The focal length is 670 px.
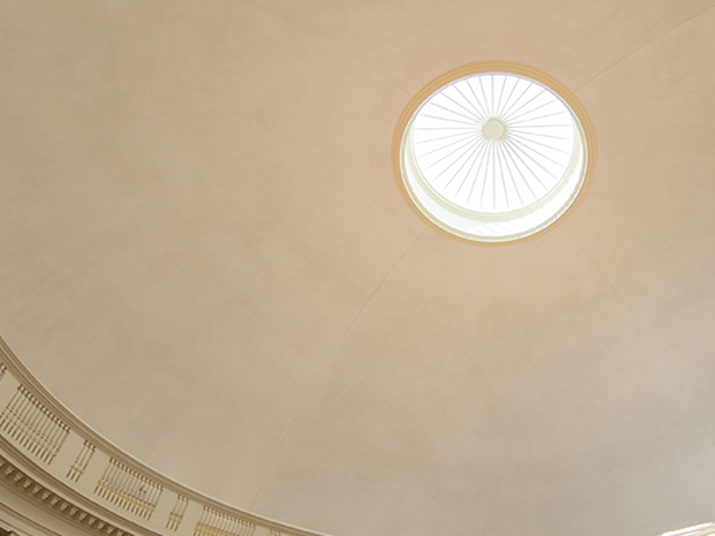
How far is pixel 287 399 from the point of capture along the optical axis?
22088mm

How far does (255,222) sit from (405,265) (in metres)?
4.81

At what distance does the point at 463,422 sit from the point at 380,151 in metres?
9.66

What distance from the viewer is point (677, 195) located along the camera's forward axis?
1865 cm

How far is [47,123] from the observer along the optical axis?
17599mm

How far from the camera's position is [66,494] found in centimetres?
1623

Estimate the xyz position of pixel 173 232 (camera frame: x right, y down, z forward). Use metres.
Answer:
(-4.87, -0.83, 20.05)

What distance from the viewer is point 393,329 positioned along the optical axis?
73.3 feet

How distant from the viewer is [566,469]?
22.0 m

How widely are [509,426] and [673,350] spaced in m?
6.24

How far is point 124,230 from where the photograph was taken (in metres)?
19.4

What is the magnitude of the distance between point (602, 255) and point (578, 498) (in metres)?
8.62

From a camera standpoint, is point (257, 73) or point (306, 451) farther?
point (306, 451)

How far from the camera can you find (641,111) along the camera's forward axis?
58.9 ft

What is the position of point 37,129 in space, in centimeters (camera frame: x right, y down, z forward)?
(-710, -300, 1752)

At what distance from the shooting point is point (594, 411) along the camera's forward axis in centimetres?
2159

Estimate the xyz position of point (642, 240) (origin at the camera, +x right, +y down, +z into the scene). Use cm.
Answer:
(889, -85, 1969)

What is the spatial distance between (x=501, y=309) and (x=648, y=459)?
7189mm

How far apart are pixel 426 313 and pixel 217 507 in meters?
8.81

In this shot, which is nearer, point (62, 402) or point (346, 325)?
point (62, 402)
